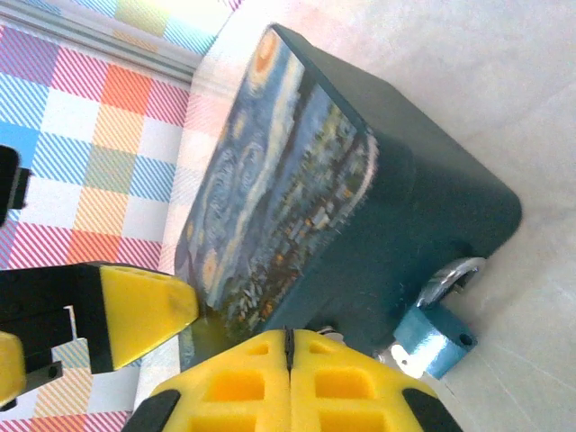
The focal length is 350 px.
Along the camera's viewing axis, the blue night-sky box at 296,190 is 0.117 meters out.
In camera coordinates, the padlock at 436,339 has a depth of 0.125 meters.
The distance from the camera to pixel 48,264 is 0.659 meters.
